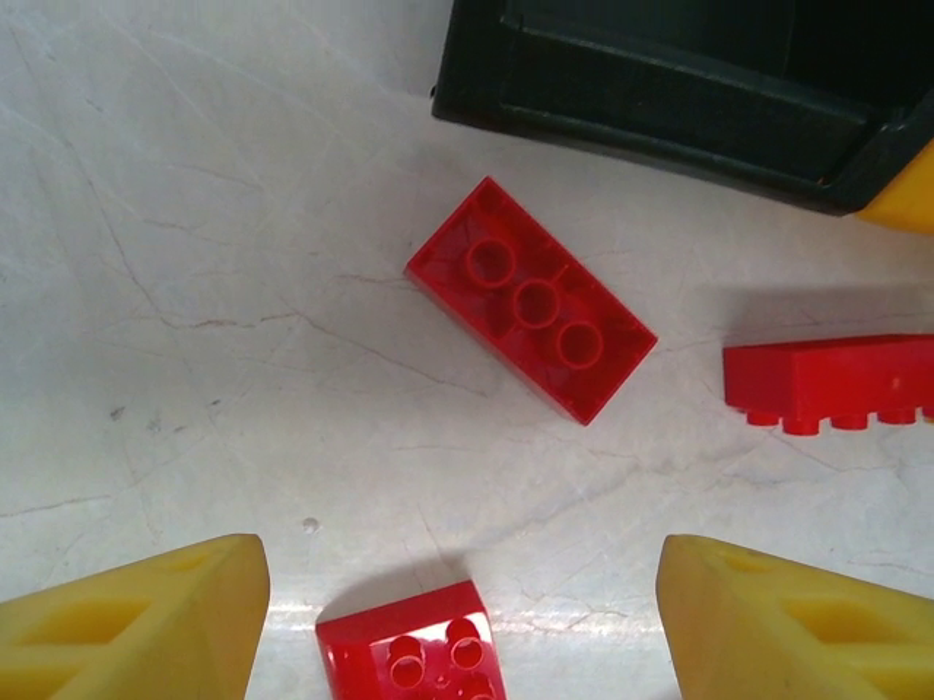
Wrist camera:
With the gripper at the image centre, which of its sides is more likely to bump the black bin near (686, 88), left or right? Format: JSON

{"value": "right"}

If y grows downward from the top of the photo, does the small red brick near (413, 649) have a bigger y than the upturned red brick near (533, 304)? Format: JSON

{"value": "yes"}

